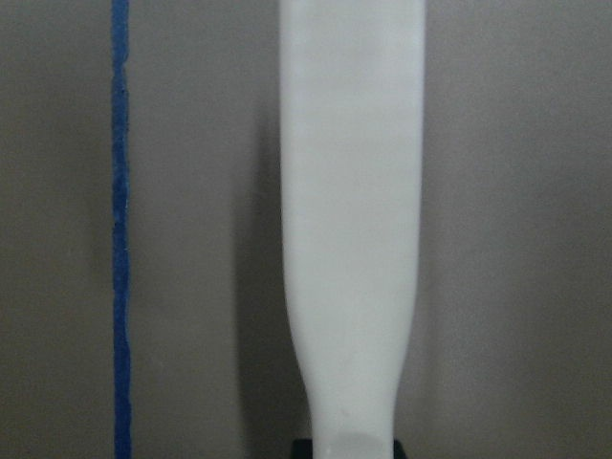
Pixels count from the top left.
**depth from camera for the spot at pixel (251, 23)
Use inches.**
9.4 in

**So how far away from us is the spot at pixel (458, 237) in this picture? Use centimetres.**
23.8 cm

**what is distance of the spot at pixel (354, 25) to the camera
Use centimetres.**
10.6 cm

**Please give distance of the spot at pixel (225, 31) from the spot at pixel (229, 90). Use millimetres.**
32 mm

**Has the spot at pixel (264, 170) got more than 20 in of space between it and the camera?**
no

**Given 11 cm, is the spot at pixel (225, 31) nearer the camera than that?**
no

